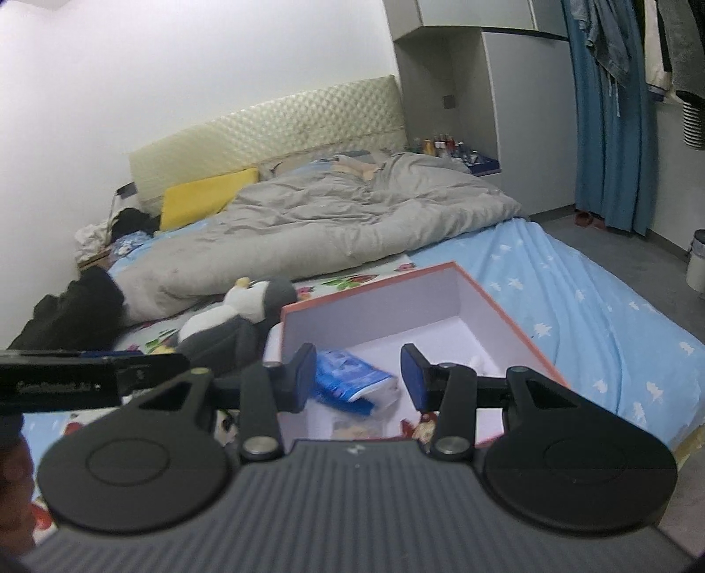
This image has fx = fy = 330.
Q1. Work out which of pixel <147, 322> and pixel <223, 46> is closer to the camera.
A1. pixel <147, 322>

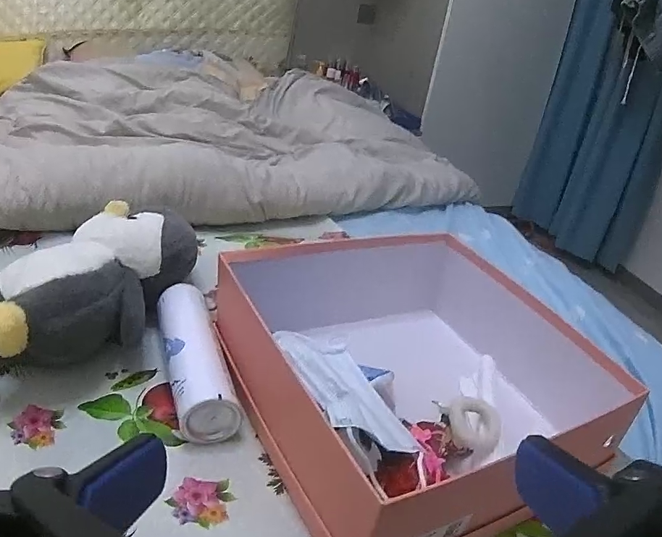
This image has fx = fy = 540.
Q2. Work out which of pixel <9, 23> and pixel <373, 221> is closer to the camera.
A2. pixel <373, 221>

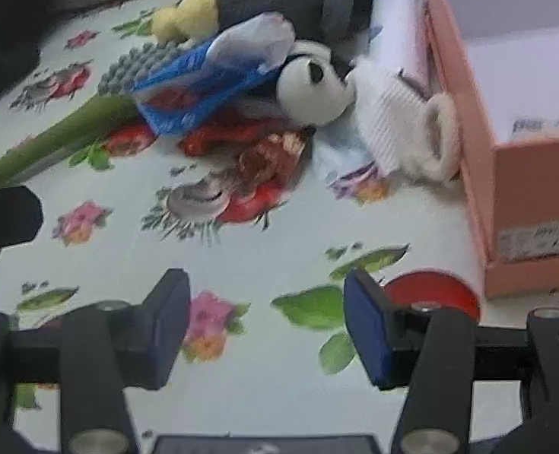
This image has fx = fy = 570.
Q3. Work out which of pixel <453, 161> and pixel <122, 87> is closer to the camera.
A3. pixel <453, 161>

